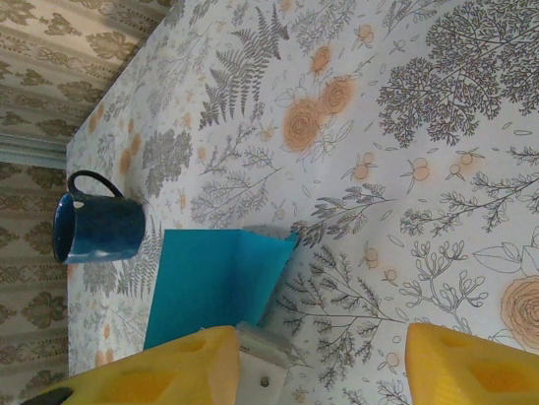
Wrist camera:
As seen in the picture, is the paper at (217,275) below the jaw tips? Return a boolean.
False
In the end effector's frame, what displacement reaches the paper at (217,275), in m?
0.084 to the left, 0.125 down and 0.196 forward
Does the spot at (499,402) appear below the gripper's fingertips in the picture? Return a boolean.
True
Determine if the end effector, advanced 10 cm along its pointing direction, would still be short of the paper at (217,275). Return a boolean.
True
